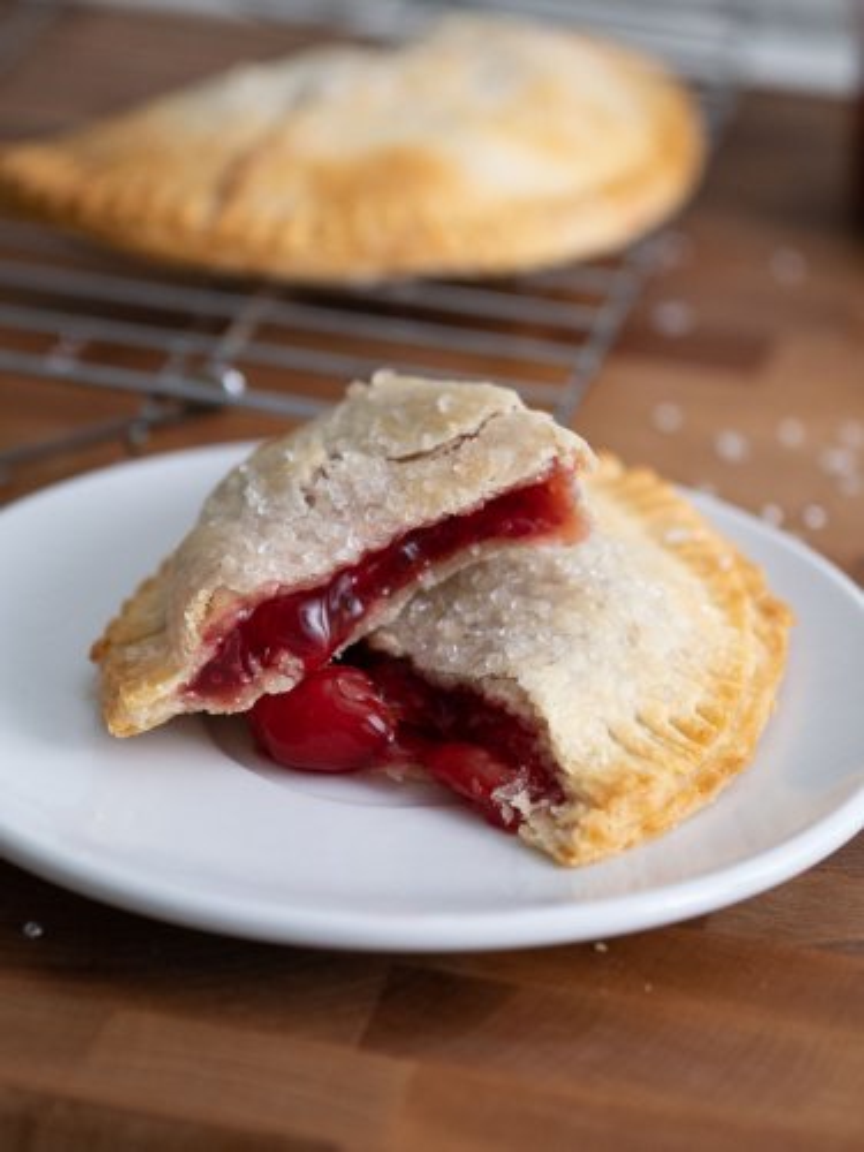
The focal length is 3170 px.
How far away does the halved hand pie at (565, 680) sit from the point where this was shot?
52.5 cm
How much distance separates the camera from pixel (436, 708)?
54.1 cm
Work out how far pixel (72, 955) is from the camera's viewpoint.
51.2 cm
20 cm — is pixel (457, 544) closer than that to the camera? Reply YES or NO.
NO
